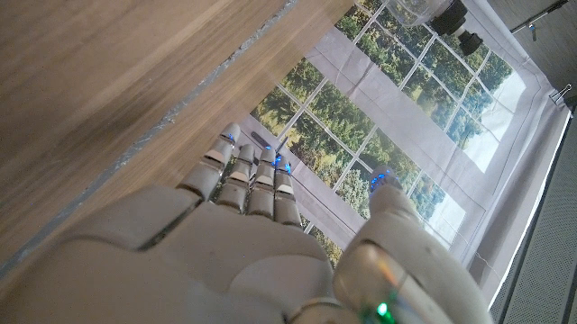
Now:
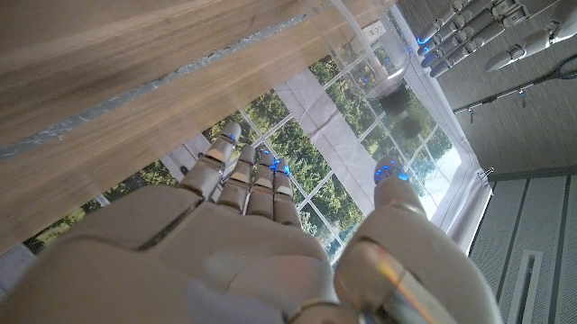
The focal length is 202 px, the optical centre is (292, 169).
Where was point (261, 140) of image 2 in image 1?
[303, 109]
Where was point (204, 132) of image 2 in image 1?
[252, 113]
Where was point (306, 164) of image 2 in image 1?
[349, 123]
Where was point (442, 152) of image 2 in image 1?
[499, 81]
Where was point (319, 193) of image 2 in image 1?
[366, 150]
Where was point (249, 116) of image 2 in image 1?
[287, 89]
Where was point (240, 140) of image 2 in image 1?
[283, 114]
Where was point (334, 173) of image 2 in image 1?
[378, 127]
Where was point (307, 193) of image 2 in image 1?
[354, 151]
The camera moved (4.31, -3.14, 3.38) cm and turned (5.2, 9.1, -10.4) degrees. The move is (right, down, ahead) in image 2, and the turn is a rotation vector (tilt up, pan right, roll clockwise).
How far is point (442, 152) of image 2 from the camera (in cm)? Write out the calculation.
In image 1: (499, 81)
Lens distortion: small, but non-square pixels can throw off triangulation
Estimated depth ≈ 82.9 cm
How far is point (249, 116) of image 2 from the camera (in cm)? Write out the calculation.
In image 1: (287, 89)
Lens distortion: small, but non-square pixels can throw off triangulation
Estimated depth ≈ 53.3 cm
